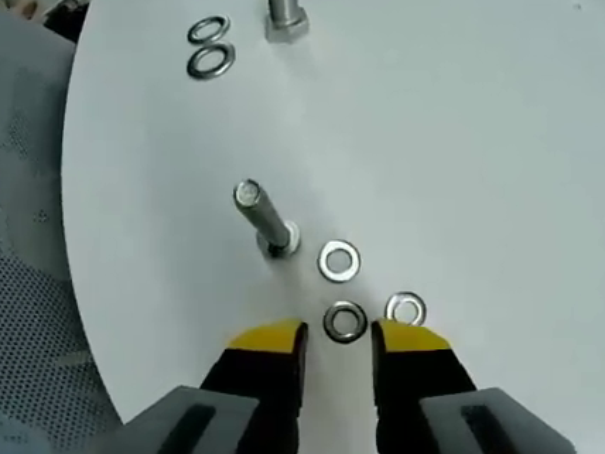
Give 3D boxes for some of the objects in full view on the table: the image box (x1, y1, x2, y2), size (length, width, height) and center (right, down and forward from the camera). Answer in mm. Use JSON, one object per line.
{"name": "silver metal bolt", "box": [233, 180, 300, 257], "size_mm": [19, 12, 62], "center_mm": [-13, 0, 109]}

